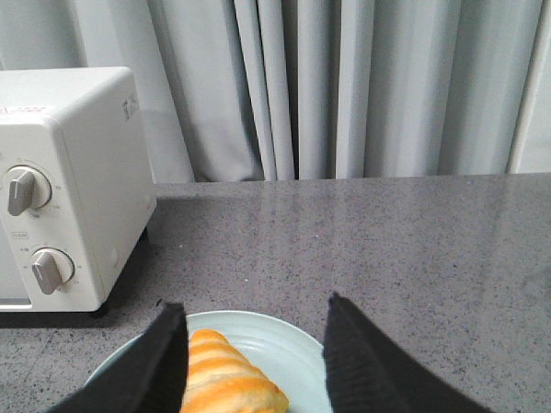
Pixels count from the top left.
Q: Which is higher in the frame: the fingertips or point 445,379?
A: the fingertips
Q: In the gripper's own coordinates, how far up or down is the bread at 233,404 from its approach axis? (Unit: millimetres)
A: 149 down
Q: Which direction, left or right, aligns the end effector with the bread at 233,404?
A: left
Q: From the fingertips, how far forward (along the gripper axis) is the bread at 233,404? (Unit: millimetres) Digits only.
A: 132
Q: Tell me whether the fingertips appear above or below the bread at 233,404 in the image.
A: above
